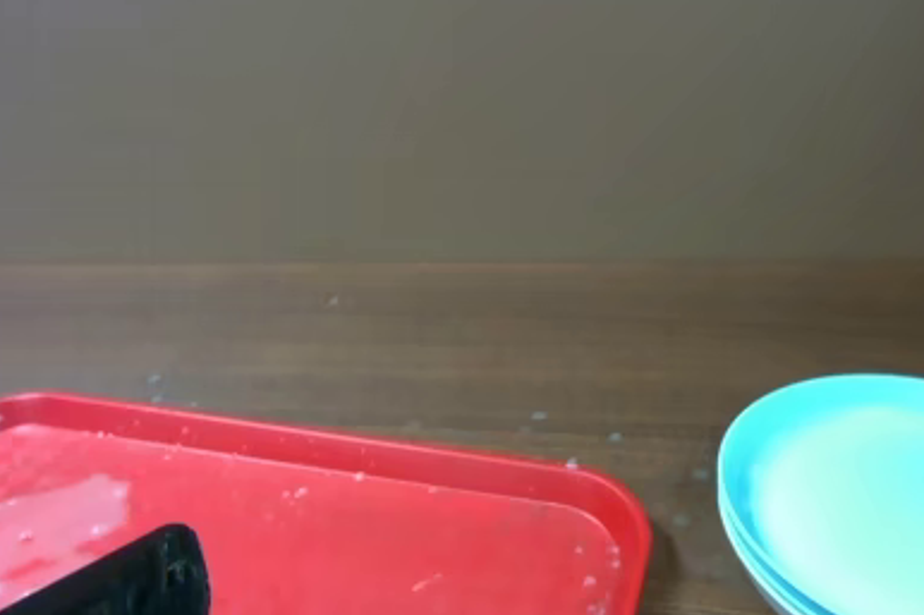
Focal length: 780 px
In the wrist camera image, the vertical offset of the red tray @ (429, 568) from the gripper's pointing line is 18 cm down.
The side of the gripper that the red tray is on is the left.
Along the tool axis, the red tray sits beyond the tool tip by 18 cm.
